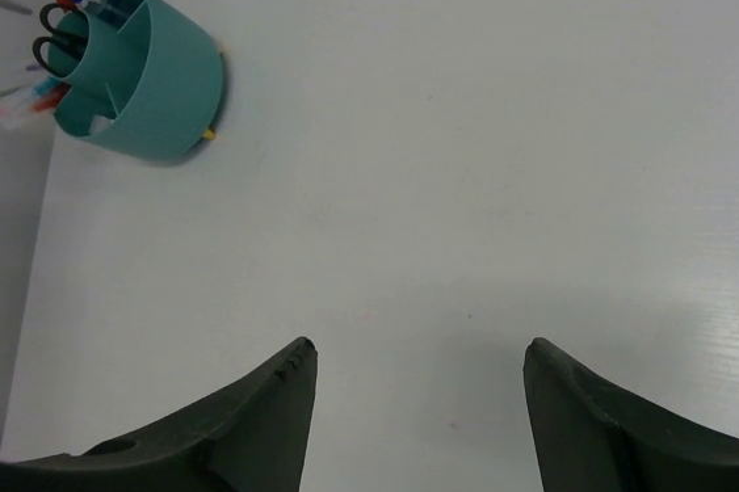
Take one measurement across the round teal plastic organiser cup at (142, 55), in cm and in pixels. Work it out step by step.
Actual size: about 13.6 cm
Edge pixels: (107, 148), (163, 2)
Apparent size = sqrt((163 - 107)^2 + (148 - 2)^2) = 156 px
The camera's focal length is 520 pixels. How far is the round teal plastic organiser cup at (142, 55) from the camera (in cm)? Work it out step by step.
Distance from the camera = focal length * actual size / apparent size = 520 * 13.6 / 156 = 45.3 cm
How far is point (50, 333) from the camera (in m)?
0.60
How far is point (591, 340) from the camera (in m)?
0.34
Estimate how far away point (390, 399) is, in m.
0.39
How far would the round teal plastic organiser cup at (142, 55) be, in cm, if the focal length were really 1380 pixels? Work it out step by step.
Distance from the camera = focal length * actual size / apparent size = 1380 * 13.6 / 156 = 120.3 cm
